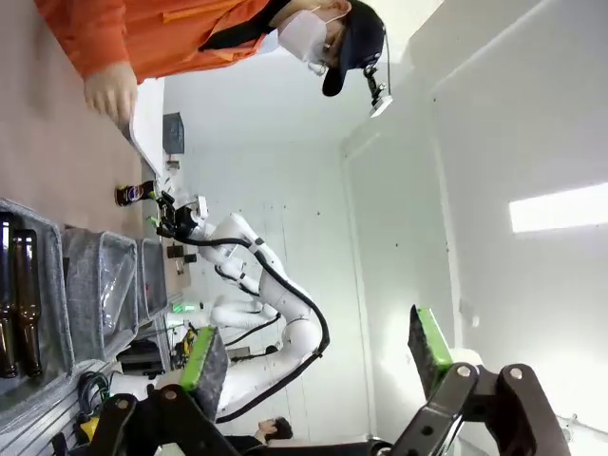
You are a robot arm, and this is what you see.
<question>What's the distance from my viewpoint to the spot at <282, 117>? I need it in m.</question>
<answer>3.380</answer>
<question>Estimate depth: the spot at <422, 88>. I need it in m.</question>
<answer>2.372</answer>
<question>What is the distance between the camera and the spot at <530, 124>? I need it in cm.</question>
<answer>149.0</answer>
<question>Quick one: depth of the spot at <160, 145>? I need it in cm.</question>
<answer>161.2</answer>
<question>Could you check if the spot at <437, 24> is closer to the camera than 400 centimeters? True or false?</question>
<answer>True.</answer>
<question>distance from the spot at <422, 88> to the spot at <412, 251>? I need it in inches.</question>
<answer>53.4</answer>
